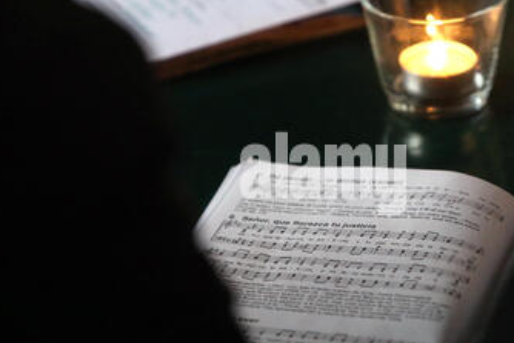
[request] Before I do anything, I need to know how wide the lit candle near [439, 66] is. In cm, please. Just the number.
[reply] 3.9
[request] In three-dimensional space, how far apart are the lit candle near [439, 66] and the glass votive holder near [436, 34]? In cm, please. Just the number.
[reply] 1.6
